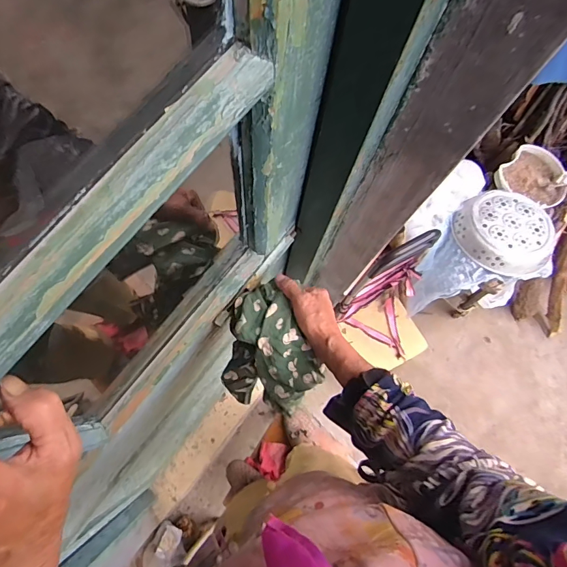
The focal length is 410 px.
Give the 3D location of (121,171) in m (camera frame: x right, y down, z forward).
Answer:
(-0.088, -0.061, 0.216)

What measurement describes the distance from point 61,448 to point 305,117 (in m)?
0.310

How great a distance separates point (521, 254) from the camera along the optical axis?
127.9 centimetres

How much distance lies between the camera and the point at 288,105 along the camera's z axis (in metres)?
0.311

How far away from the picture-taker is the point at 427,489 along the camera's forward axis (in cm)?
37.7

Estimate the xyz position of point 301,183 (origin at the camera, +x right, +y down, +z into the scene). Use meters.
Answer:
(0.020, -0.120, 0.496)

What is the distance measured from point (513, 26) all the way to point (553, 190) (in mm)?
1422

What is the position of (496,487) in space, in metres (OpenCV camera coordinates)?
(0.176, 0.170, 0.355)

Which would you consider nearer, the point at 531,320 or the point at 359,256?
the point at 359,256

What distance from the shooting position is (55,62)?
1.995 meters

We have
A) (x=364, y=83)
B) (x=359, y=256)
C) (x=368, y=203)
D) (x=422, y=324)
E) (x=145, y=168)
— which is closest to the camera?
(x=145, y=168)

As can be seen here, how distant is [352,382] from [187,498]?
1440 millimetres

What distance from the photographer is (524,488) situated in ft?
1.060

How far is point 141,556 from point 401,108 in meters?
1.820

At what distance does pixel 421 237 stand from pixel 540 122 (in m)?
0.785

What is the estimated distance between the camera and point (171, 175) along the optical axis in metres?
0.229

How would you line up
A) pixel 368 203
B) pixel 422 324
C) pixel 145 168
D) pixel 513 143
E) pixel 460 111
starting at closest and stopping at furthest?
1. pixel 145 168
2. pixel 460 111
3. pixel 368 203
4. pixel 513 143
5. pixel 422 324

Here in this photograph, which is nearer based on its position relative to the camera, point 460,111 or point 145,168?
point 145,168

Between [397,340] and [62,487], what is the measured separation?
1568mm

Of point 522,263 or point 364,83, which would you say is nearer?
point 364,83

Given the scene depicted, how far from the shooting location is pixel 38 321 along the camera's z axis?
0.205m

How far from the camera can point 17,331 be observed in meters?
0.199

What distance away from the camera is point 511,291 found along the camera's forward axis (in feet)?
5.901
